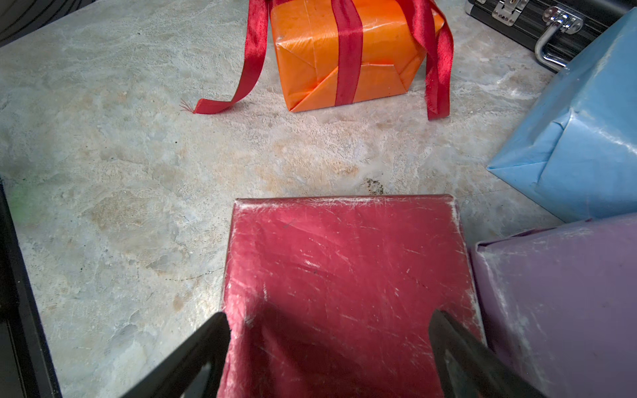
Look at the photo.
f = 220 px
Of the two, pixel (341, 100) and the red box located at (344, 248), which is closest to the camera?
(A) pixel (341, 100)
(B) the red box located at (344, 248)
(B) the red box located at (344, 248)
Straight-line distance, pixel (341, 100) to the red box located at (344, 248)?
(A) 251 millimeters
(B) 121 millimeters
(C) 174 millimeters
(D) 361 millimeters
(C) 174 millimeters
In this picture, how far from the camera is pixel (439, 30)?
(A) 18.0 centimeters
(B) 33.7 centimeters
(A) 18.0 centimeters
